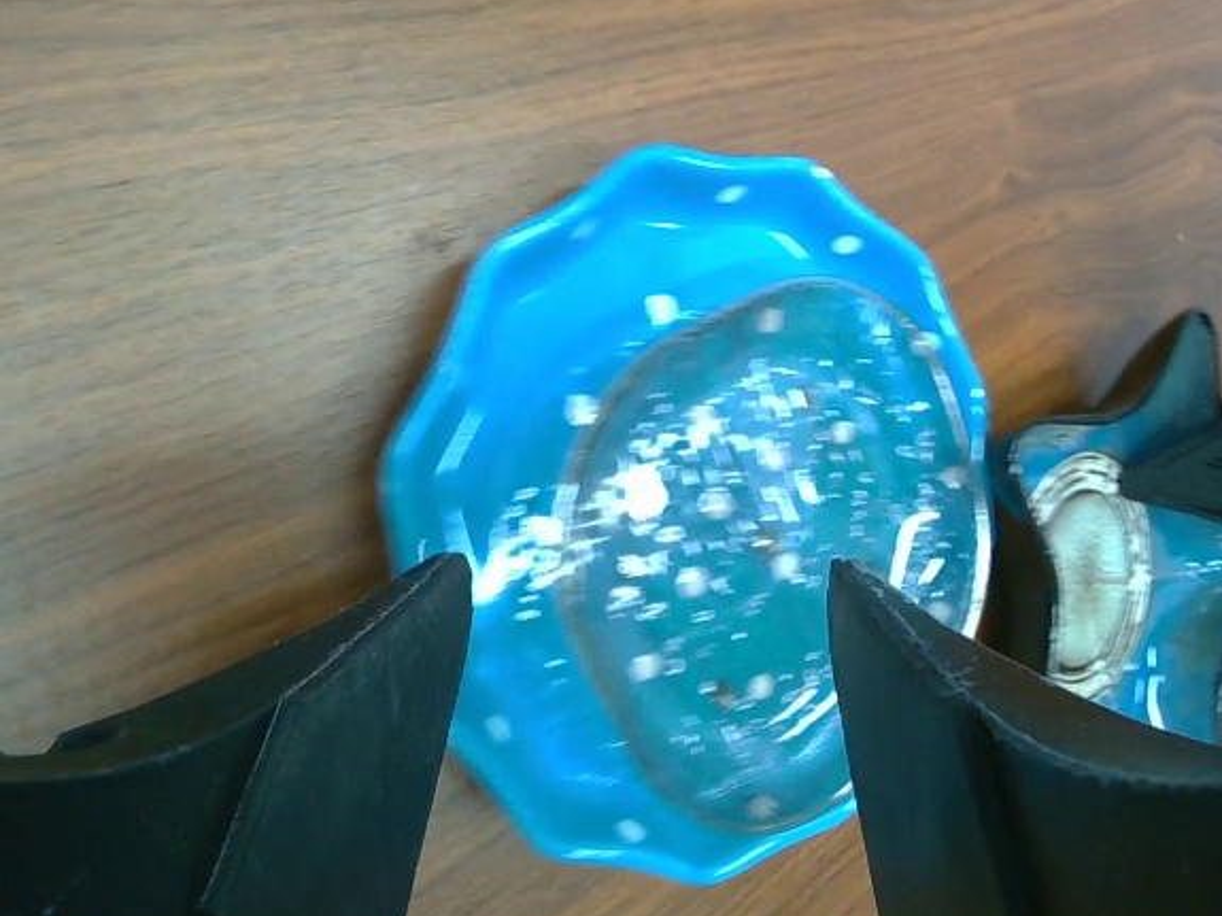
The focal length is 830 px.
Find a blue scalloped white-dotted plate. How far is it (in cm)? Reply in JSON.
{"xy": [702, 387], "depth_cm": 21.0}
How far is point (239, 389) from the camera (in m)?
0.177
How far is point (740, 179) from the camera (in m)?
0.213
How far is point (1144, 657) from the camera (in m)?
0.330
